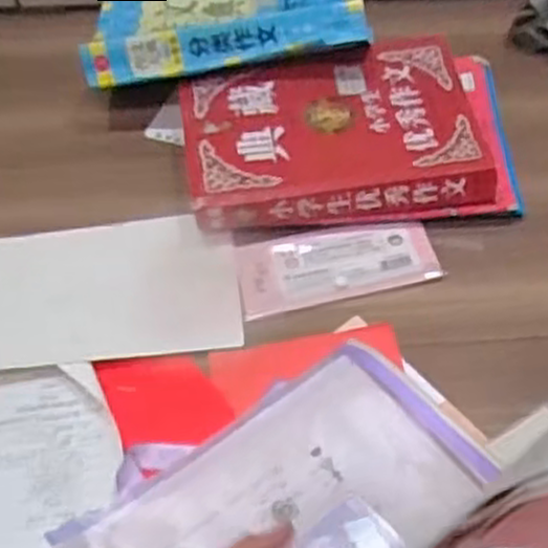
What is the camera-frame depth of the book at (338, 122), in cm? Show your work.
Opposite edges: (186, 162), (478, 121)
Real span across the line of sight ≈ 27.0 cm
Span in the image = √((478 − 186)² + (162 − 121)²) = 295 px
Focal length ≈ 830 px
Depth = focal length × real span / span in the image = 830 × 27.0 / 295 = 76.0 cm
